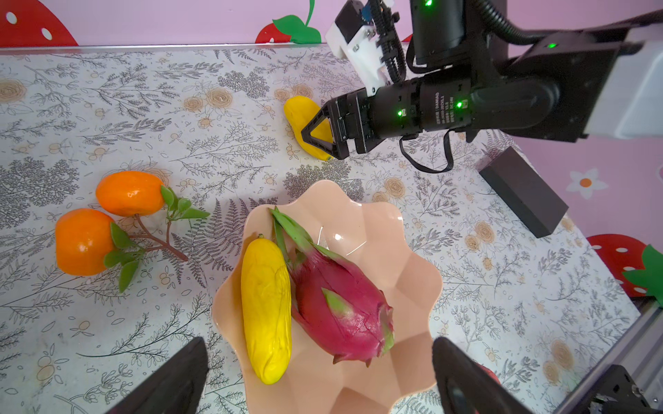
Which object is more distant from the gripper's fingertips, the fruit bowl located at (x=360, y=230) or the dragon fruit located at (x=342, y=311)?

the fruit bowl

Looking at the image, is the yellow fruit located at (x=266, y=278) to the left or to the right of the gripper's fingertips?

left

